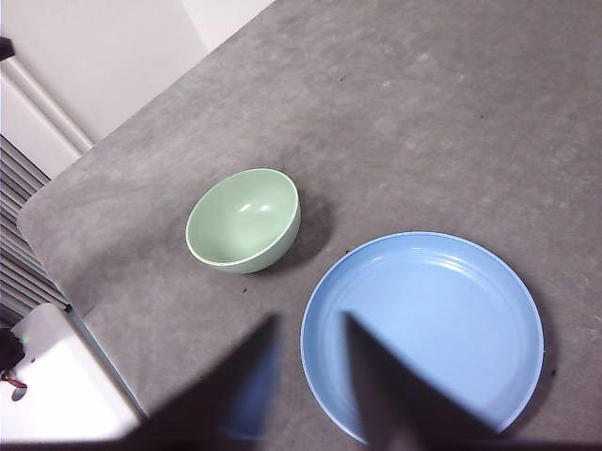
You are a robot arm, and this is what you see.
### Compared with the point at [351, 363], is the white box at pixel [57, 385] closer to the camera?
no

### Find which of the point at [415, 31] and the bowl at pixel [242, 218] lies farther from the camera.
the point at [415, 31]

### Where along the depth axis is the point at [488, 381], counting from the camera in inches?
13.4 in

### Identify the one closer to the camera: the point at [102, 321] or the point at [526, 390].
the point at [526, 390]

### Estimate how far from the lens the point at [240, 284] is. I need it in inches.
18.8 in

